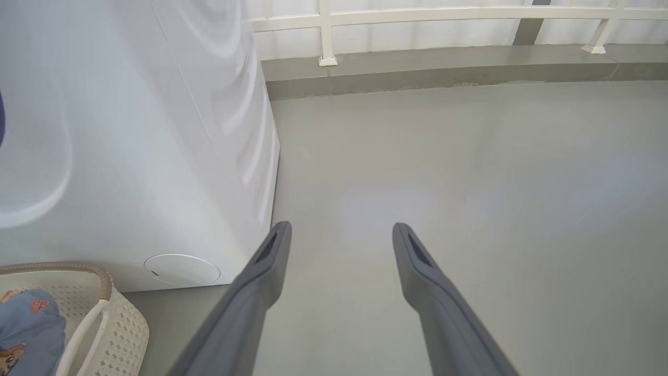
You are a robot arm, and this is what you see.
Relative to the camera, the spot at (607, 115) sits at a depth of 28.7 inches.
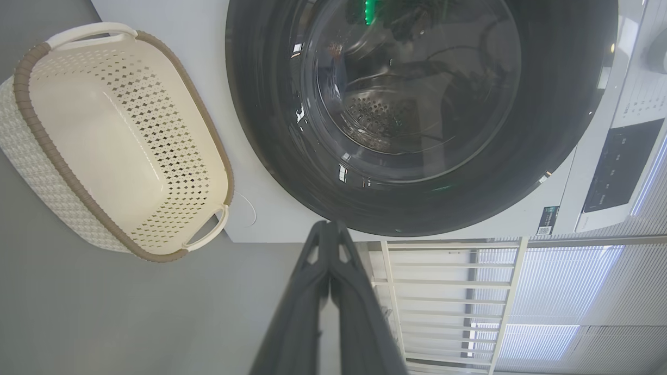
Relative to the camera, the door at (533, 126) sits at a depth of 12.8 inches.
